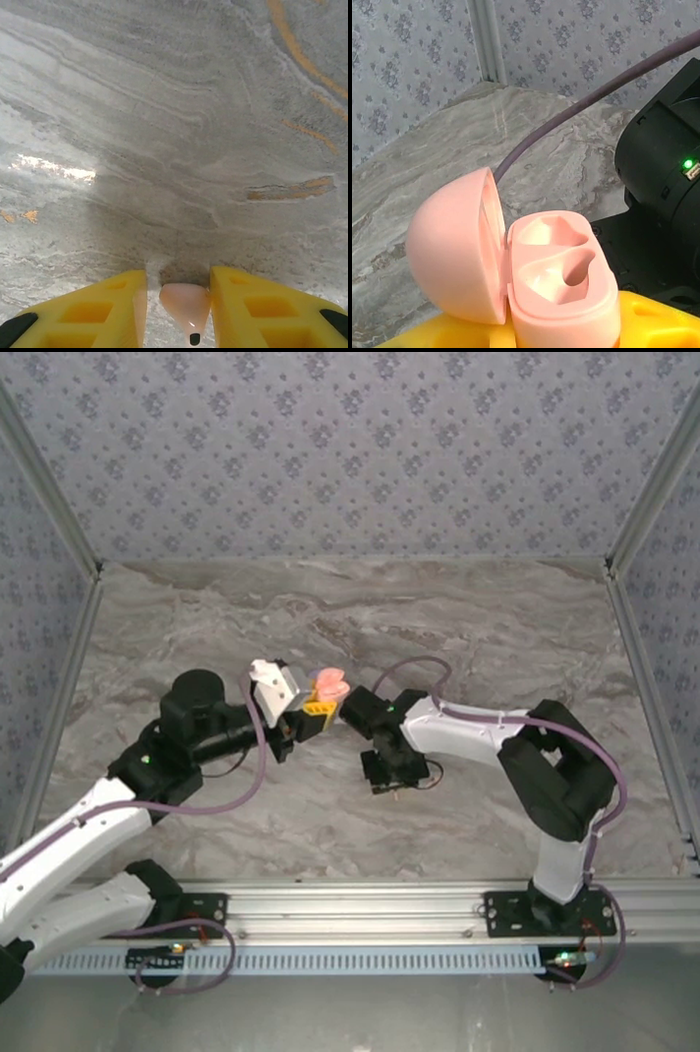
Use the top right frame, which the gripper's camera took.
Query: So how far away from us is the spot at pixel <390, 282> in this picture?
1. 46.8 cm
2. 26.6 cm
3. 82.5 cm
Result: 1
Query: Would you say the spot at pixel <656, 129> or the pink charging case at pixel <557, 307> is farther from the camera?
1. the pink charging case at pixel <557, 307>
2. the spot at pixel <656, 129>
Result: 2
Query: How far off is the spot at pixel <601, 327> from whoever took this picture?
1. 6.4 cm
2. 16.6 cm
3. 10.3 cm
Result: 1
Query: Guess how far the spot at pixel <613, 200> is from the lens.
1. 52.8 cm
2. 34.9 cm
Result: 1
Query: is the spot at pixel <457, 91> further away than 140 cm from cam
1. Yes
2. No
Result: 2
